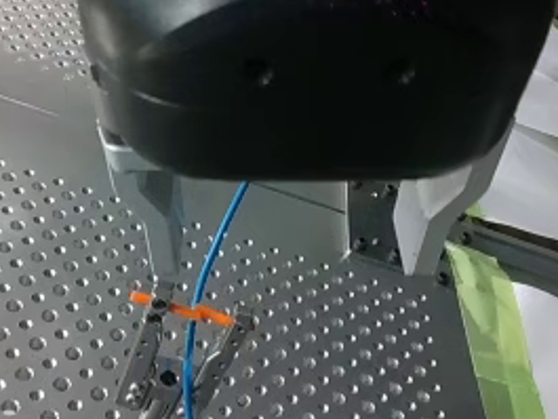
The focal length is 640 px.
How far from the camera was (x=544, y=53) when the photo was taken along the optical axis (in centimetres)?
104.8

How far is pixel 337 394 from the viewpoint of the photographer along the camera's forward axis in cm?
39.6

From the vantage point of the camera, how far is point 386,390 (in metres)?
0.41

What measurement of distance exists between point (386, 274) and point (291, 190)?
0.10 m

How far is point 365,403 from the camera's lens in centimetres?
39.9

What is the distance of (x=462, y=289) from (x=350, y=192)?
0.390ft

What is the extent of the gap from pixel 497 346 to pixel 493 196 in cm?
19.6

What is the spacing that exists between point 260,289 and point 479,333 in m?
0.17

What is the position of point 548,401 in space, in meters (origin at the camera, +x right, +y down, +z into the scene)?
(0.190, 0.135, 0.460)

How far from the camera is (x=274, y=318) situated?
0.42 metres

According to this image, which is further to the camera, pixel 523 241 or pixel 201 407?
pixel 523 241

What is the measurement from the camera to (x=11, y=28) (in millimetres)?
544

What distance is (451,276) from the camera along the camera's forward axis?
518 mm

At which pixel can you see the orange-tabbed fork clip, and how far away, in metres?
(182, 312), 0.193 metres

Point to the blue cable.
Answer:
(209, 262)

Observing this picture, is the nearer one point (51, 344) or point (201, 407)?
point (201, 407)

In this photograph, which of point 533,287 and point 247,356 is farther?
point 533,287

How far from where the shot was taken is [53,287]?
0.37 metres

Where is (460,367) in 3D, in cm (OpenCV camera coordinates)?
(12.6, 11.0, 45.1)
